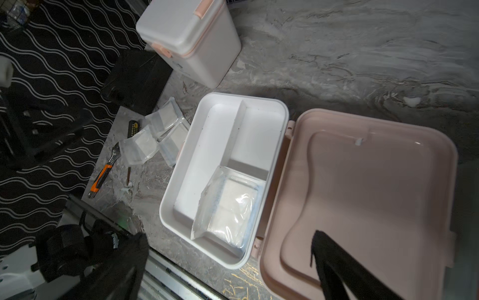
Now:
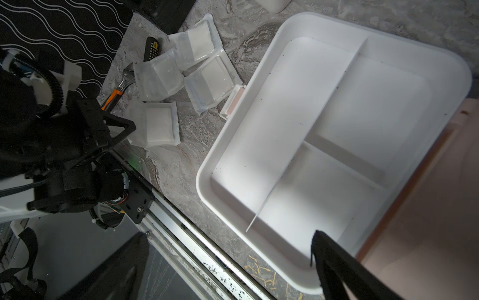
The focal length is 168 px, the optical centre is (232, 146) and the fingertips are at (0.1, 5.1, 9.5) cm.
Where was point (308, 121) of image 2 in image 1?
[221, 153]
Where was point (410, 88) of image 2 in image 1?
[273, 120]
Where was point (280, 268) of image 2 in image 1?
[225, 262]
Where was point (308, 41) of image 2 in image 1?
[221, 105]
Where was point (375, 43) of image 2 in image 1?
[247, 102]
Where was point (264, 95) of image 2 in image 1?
[201, 143]
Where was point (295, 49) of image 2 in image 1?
[214, 111]
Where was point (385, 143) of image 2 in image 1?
[267, 153]
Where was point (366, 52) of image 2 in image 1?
[248, 106]
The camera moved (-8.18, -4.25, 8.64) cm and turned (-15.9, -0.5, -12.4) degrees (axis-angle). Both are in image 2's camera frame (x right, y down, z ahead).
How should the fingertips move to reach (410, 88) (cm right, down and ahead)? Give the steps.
Match in image 1: (273, 120)
Lens distortion: small
Without the rotation = (273, 120) rotated by (15.9, 0.5, 12.4) degrees = (288, 80)
Shift in x = 288 − 410 = -122 px
Pixels from centre = 288 − 232 = 56 px
Depth = (focal length × move right − pixels from centre × move ahead) / shift = (168 × (-8.18) − 56 × 8.64) / (-122) = (-1374.24 − 483.84) / (-122) = -1858.08 / (-122) = 15.2 cm
Right of the camera ≈ 16.3 cm
Down from the camera ≈ -4.9 cm
Offset = (right, down, depth) − fingertips = (16.3, -4.9, 15.2) − (0.1, 5.1, 9.5) = (16.2, -10.0, 5.7) cm
Between the fingers? no
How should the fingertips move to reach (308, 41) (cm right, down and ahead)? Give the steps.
Match in image 1: (221, 105)
Lens distortion: small
Without the rotation = (221, 105) rotated by (15.9, 0.5, 12.4) degrees = (237, 49)
Shift in x = 237 − 308 = -71 px
Pixels from centre = 237 − 232 = 5 px
Depth = (focal length × move right − pixels from centre × move ahead) / shift = (168 × (-8.18) − 5 × 8.64) / (-71) = (-1374.24 − 43.2) / (-71) = -1417.44 / (-71) = 20.0 cm
Right of the camera ≈ 9.1 cm
Down from the camera ≈ -11.8 cm
Offset = (right, down, depth) − fingertips = (9.1, -11.8, 20.0) − (0.1, 5.1, 9.5) = (9.0, -16.9, 10.5) cm
Between the fingers? no
